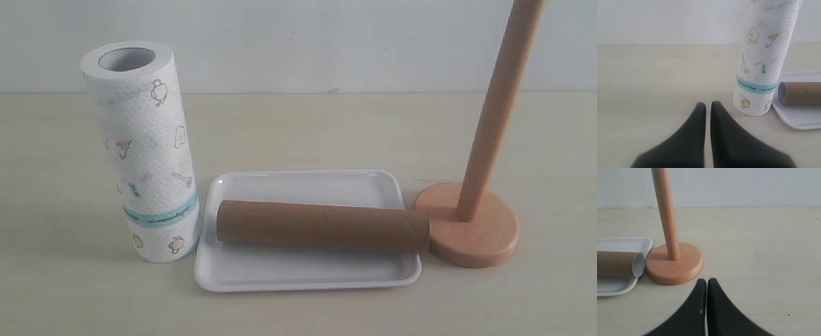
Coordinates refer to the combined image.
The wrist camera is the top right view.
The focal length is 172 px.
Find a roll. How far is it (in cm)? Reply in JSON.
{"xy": [761, 63], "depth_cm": 30.0}
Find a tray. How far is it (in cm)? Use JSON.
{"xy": [798, 120], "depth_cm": 35.2}
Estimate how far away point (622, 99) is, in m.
0.398
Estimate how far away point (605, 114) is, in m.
0.359
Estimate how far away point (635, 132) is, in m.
0.322
